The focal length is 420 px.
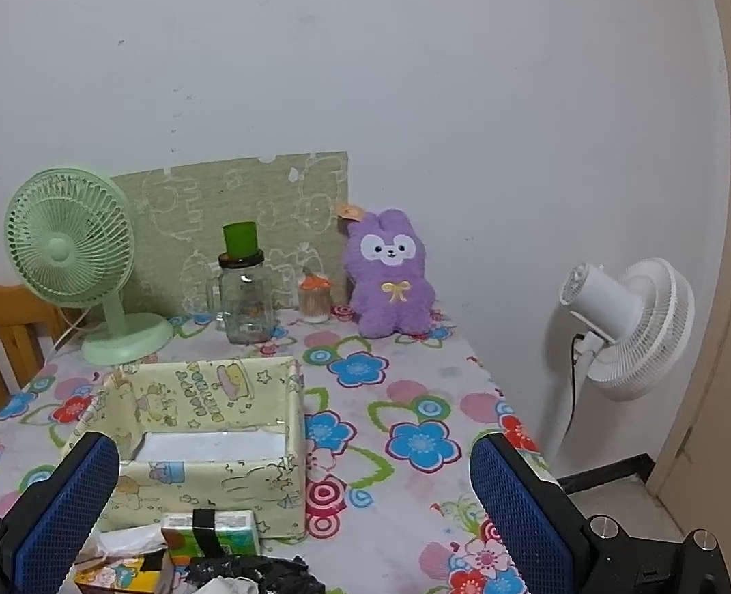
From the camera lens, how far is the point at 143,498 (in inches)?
10.63

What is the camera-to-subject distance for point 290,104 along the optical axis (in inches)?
26.13

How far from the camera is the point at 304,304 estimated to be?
0.713m

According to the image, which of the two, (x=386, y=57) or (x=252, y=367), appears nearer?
(x=252, y=367)

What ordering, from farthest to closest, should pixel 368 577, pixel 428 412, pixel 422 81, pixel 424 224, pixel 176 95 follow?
pixel 424 224, pixel 422 81, pixel 176 95, pixel 428 412, pixel 368 577

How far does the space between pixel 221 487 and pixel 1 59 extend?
35.64 inches

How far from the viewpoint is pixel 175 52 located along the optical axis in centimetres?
59.2

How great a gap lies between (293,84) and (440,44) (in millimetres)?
280

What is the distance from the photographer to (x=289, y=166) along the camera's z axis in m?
0.702

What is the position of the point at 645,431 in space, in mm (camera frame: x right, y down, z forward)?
(958, 420, 1128)

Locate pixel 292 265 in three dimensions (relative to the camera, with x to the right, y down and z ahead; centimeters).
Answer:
(-13.4, -5.8, 76.6)

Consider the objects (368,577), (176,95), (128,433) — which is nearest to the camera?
(368,577)

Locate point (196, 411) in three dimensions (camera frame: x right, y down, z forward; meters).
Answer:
(-0.177, 0.122, 0.409)

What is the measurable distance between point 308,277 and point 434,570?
1.672 ft

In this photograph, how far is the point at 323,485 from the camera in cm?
37.5

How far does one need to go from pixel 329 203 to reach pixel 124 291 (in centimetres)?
43.4

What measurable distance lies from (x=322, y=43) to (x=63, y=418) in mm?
719

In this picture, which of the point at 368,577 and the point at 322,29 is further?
the point at 322,29

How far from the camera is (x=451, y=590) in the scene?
10.39 inches

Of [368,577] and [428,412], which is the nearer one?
[368,577]

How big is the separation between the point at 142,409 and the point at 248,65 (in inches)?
22.64

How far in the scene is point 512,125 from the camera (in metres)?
0.733

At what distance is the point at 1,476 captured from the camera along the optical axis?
318 millimetres
